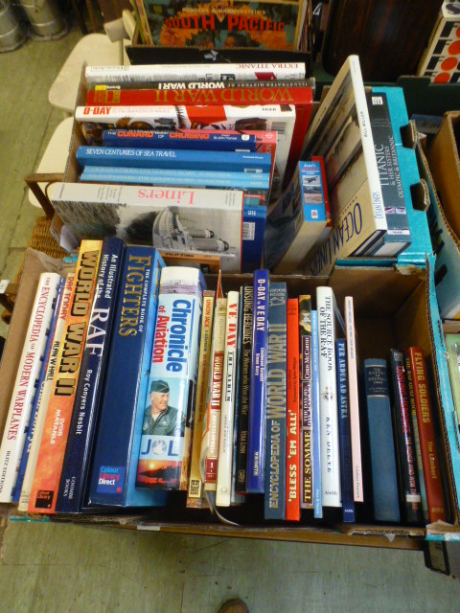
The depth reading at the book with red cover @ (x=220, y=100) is twenty-five inches.
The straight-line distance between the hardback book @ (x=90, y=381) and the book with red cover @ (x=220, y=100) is fifteen inches.
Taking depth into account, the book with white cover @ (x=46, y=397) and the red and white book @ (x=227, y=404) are eight inches apart.
